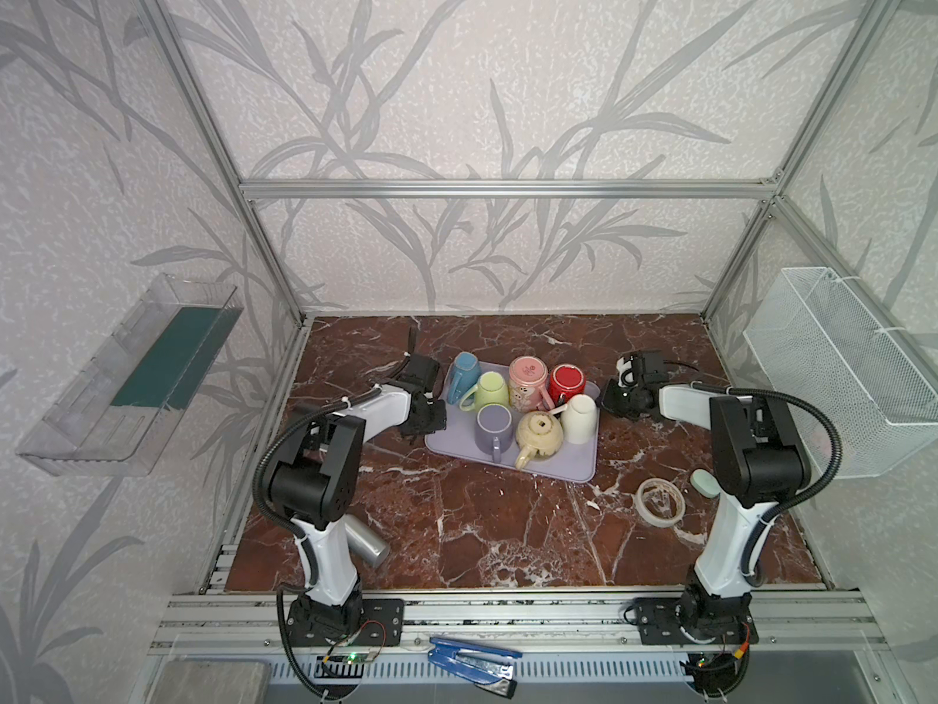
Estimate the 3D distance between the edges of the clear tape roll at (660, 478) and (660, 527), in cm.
10.2
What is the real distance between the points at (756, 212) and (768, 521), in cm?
77.4
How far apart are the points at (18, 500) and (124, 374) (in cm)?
21.5
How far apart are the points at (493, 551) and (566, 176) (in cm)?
81.2
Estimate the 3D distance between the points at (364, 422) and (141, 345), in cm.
46.6
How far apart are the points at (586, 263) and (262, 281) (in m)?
0.846
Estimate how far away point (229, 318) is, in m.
0.754
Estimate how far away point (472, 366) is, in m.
0.995
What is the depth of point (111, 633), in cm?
66.0
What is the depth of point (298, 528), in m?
0.543
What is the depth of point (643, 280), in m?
1.210
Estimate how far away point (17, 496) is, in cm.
53.4
